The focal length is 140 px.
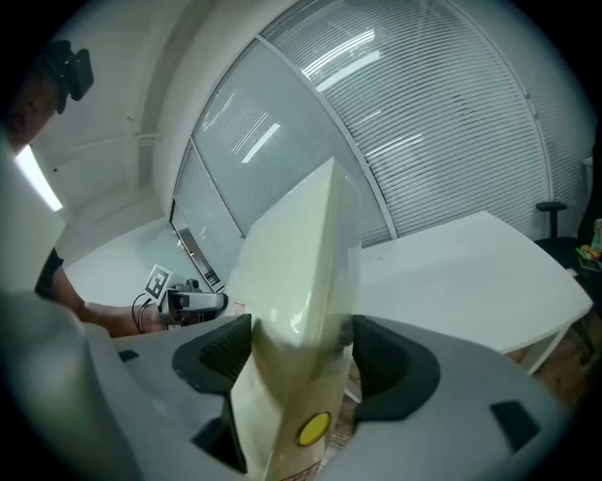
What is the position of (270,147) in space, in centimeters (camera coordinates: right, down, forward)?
(-18.9, -57.0, 75.7)

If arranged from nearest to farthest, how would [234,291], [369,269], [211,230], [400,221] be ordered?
[234,291], [369,269], [400,221], [211,230]

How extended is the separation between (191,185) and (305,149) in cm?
139.1

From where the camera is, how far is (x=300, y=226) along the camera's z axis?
0.122 m

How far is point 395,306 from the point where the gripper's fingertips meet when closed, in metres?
0.368

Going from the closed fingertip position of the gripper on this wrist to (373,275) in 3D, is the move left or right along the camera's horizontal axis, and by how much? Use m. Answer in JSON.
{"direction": "right", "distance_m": 0.285}

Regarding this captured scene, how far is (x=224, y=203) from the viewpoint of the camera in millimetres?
1140

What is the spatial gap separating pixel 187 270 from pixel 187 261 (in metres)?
0.159

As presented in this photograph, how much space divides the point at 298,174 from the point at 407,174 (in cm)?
56.2

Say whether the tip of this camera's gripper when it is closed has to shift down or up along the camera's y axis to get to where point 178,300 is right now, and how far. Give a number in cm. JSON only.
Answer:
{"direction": "down", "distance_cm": 4.1}

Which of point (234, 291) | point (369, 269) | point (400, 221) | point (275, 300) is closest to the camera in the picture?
point (275, 300)

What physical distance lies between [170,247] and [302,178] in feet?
9.009

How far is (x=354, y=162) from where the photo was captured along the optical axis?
62.3 cm

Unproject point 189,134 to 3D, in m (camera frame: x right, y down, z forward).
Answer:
(-1.108, -1.053, 0.986)

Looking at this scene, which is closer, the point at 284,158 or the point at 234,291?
the point at 234,291

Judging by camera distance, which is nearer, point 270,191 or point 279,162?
point 279,162

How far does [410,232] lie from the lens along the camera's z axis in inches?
24.96

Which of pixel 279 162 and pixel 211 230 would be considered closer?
pixel 279 162

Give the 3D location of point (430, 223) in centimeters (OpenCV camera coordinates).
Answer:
(63.6, -9.0, 56.1)

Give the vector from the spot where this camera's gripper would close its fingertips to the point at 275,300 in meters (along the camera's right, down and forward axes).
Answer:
(-0.014, -0.007, 0.000)

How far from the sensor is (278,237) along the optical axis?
140 mm

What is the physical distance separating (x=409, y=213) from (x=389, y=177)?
206mm

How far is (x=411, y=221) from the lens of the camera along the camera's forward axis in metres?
0.608

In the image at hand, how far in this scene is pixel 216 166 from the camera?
1.008 m

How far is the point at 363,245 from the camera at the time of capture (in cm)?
78.9

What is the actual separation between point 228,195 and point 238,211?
167 millimetres

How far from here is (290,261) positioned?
11.3cm
